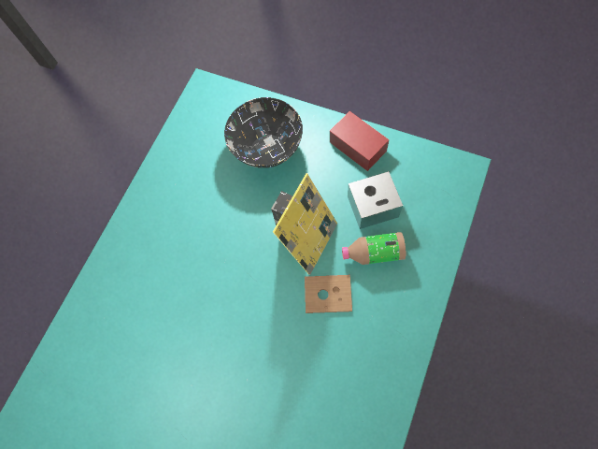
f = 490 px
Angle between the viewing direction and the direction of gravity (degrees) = 21
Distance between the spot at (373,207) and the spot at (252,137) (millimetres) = 401
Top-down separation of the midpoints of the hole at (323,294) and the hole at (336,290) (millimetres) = 33
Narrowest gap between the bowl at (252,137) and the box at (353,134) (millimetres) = 77
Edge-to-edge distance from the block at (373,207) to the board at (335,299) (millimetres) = 125
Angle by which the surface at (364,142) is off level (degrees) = 0
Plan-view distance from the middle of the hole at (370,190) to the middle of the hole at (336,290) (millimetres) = 248
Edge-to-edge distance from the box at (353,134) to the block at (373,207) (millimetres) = 52
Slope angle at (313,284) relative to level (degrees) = 0
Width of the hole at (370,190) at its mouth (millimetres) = 29
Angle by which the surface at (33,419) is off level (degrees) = 0
